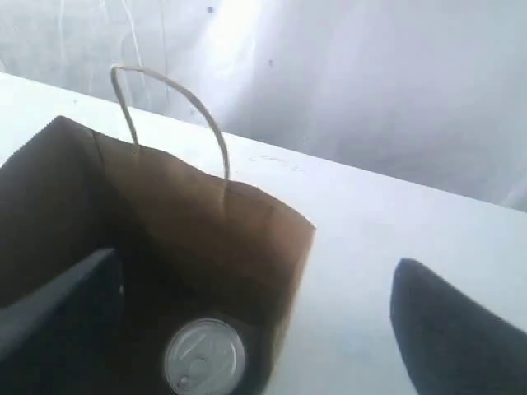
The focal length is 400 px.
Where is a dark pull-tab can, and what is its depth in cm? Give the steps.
Location: (204, 358)
Edges: (164, 356), (244, 356)
Size in the image = 244 − 164 = 80 px
Actual size ≈ 8.9 cm
Depth = focal length × actual size ÷ size in the image = 400 × 8.9 ÷ 80 = 44.5 cm
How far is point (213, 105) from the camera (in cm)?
75.7
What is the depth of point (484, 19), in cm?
52.2
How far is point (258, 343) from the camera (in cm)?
46.9
